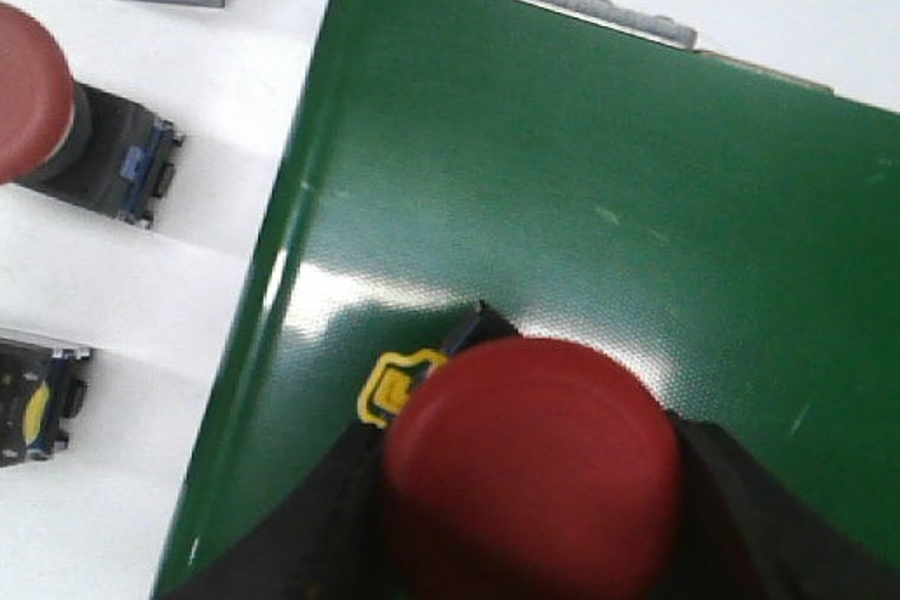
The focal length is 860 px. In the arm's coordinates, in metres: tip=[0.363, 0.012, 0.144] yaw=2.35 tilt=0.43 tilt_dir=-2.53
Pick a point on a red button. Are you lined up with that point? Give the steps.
Red button: at (18, 74)
Going straight down, the gripper lands at: (521, 531)
Error right in the image ≈ -0.095 m
Error up in the image ≈ 0.076 m
Image right, in the arm's axes = (cos(yaw), sin(yaw)) = (cos(2.35), sin(2.35)) = (-0.703, 0.711)
Image up, in the arm's axes = (-sin(yaw), cos(yaw)) = (-0.711, -0.703)
Move = error right · image right + error up · image up = -0.095 · (-0.703, 0.711) + 0.076 · (-0.711, -0.703) = (0.013, -0.121) m
Target = tip + move = (0.363, 0.012) + (0.013, -0.121) = (0.376, -0.109) m
Length of the move = √(0.013² + (-0.121)²) = 0.122 m
Lined up (within 0.02 m)? 0.122 ≥ 0.02, so no
